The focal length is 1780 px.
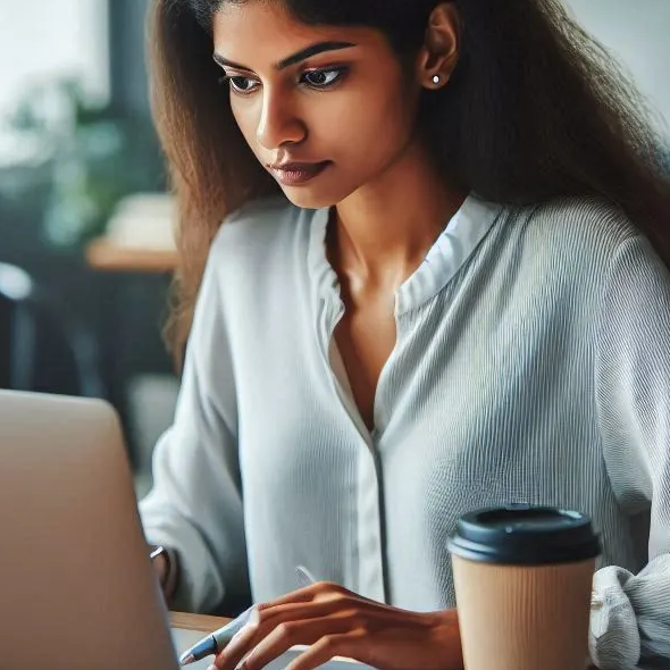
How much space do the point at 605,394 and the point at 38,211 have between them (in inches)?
142

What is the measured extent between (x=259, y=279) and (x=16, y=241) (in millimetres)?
3235

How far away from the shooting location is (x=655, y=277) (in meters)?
1.52

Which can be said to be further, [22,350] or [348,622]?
[22,350]

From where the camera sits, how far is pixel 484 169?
1.62 metres

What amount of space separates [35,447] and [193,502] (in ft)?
2.36

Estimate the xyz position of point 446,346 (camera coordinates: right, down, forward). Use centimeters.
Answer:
(10, 1, 160)

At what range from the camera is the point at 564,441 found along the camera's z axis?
5.12 feet

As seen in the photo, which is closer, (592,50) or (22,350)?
(592,50)

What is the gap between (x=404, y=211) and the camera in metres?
1.69

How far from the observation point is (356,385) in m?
1.68

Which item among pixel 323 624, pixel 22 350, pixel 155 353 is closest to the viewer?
pixel 323 624

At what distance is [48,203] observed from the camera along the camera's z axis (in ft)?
15.9

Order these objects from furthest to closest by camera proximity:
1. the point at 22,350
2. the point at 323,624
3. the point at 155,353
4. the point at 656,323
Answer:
the point at 155,353 → the point at 22,350 → the point at 656,323 → the point at 323,624

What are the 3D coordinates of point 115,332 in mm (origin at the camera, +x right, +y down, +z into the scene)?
(-628, -8, 5082)

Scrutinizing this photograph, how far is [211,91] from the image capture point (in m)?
1.71

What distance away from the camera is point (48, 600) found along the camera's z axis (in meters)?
1.07

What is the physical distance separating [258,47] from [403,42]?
0.46ft

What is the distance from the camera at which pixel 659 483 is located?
143cm

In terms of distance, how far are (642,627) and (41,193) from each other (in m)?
3.72

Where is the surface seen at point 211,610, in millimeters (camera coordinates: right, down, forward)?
(-116, 259, 1682)

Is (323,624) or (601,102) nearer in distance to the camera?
(323,624)

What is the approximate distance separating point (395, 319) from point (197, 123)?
28cm
